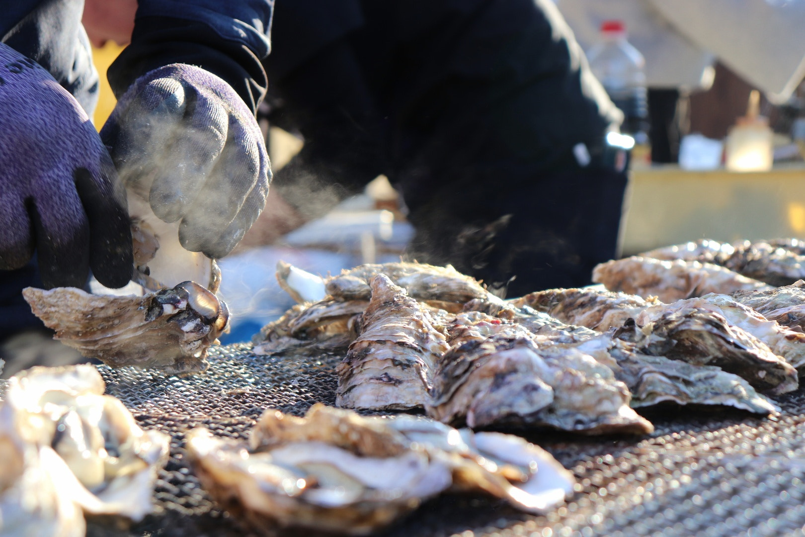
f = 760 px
distant one of the oyster shell fragment @ column 135, row 325, the surface at column 657, row 408 = The oyster shell fragment @ column 135, row 325.
the purple glove @ column 191, row 155 depth from viewpoint = 43.3 centimeters.
depth at the surface at column 772, row 267 = 58.9 centimeters.
the surface at column 60, row 121 z-depth = 41.0 centimeters.
the surface at column 623, row 437 camera range = 33.7 centimeters.
